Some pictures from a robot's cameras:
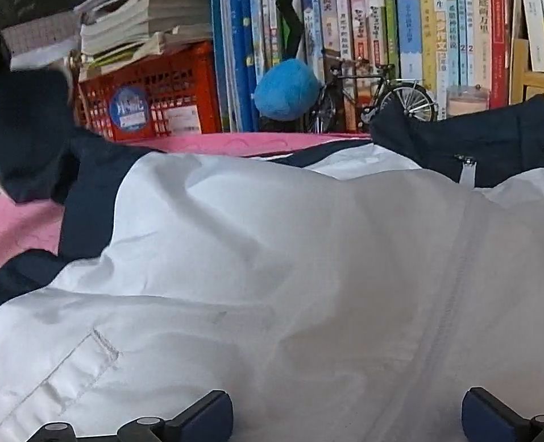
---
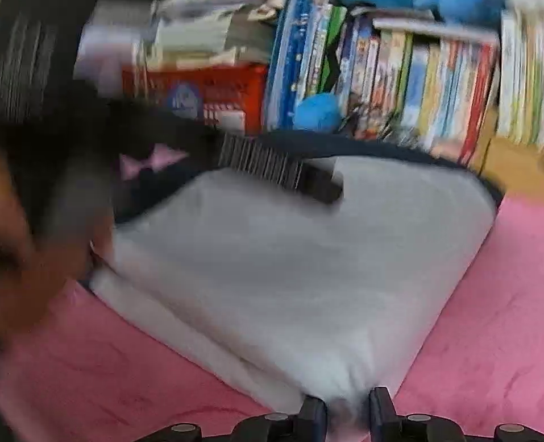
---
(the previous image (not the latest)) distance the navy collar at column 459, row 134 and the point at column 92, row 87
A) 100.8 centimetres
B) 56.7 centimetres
B) 56.7 centimetres

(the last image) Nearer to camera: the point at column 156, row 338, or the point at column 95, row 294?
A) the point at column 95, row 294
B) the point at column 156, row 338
B) the point at column 156, row 338

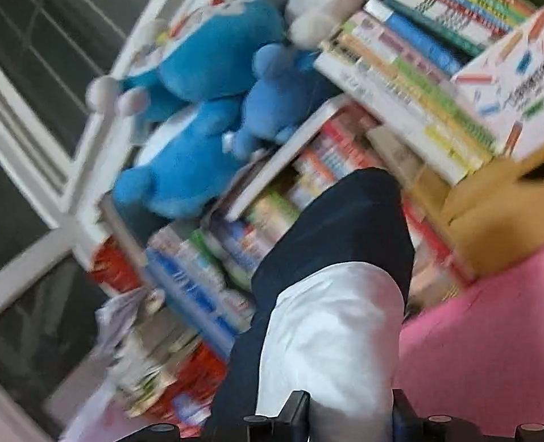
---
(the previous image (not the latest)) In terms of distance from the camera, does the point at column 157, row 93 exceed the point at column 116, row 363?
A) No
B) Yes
B) Yes

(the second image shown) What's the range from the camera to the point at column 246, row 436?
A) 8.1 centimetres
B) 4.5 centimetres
A) 8.1 centimetres

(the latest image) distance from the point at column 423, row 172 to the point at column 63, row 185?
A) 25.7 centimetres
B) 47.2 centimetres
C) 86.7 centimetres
C) 86.7 centimetres

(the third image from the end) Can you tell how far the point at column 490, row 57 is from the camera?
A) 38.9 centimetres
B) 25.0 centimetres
A) 38.9 centimetres

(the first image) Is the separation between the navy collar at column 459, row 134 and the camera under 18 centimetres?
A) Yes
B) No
B) No

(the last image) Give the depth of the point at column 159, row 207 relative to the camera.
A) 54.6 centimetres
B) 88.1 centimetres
A) 54.6 centimetres

